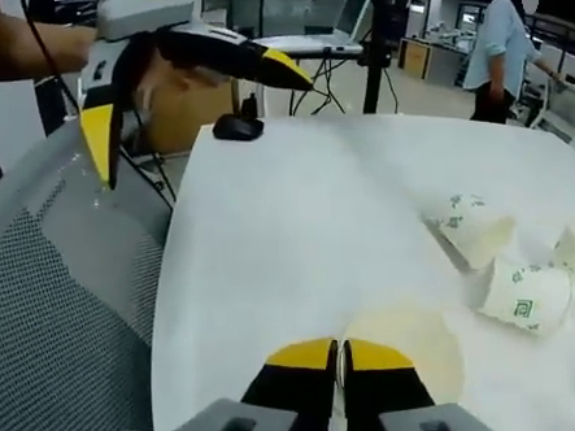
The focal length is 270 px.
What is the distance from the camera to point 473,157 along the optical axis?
43.6 cm

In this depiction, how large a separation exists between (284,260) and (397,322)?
6.33 inches

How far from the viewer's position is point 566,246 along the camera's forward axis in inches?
6.83

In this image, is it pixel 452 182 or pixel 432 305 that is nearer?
pixel 432 305

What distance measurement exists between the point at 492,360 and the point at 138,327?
1.050ft

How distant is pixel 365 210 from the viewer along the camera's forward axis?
32.4cm

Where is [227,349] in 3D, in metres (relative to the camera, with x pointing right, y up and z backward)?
(-0.052, -0.108, -0.200)

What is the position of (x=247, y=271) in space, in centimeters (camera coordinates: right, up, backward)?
(-4.0, -5.5, -26.1)

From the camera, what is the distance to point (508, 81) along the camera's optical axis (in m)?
1.033

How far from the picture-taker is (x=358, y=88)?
3.438 metres

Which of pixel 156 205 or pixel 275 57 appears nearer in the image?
pixel 275 57

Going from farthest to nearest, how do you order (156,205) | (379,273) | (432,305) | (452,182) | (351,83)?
(351,83)
(452,182)
(156,205)
(379,273)
(432,305)

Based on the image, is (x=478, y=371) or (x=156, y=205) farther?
(x=156, y=205)

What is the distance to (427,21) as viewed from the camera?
4.492 meters

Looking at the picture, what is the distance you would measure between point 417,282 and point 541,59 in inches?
79.06

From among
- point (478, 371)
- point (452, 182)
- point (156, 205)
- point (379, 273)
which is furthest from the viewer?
point (452, 182)

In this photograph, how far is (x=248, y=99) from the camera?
6.996 ft

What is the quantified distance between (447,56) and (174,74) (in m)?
5.317

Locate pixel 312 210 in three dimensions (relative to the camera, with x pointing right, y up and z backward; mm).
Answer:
(29, 5, -327)

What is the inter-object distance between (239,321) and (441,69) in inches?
210.54

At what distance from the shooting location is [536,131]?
2.054 feet

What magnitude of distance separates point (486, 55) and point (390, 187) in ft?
4.715

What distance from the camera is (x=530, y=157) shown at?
0.463 m
